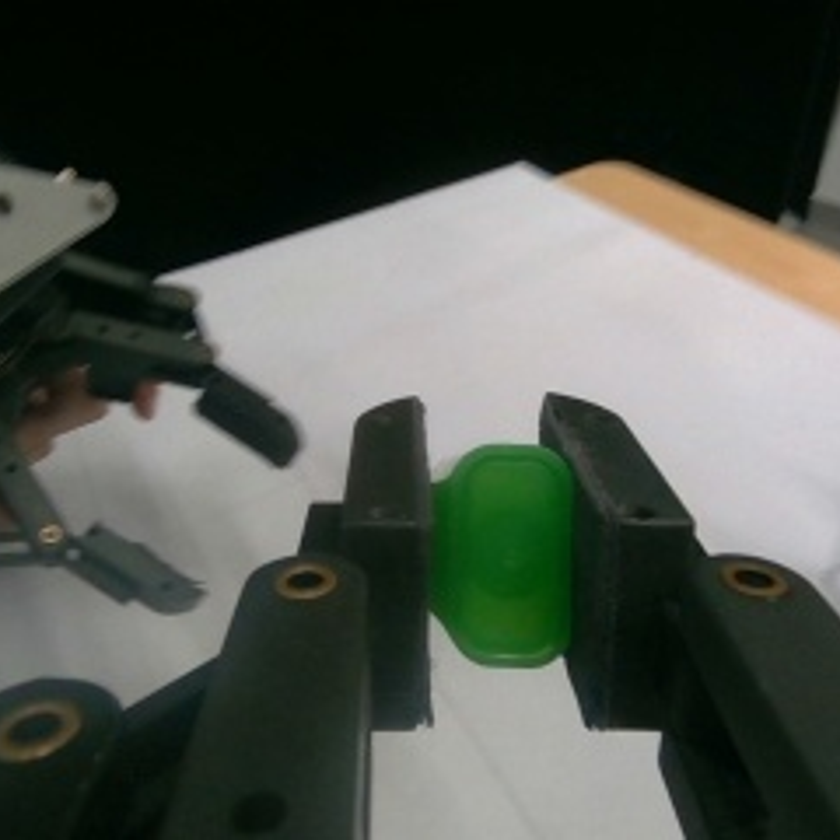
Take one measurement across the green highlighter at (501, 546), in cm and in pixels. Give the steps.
Physical size ≈ 2.5 cm
Endpoints: (499, 666), (504, 446)
Apparent size = √((504 - 499)² + (666 - 446)²) = 220 px
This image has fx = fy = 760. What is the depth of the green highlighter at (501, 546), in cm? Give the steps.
Depth = focal length × physical size / apparent size = 760 × 2.5 / 220 = 8.6 cm
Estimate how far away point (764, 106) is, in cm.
124.3
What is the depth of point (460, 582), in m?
0.086
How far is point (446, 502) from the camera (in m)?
0.086
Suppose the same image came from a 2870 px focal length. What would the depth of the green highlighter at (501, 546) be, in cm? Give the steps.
Depth = focal length × physical size / apparent size = 2870 × 2.5 / 220 = 32.6 cm
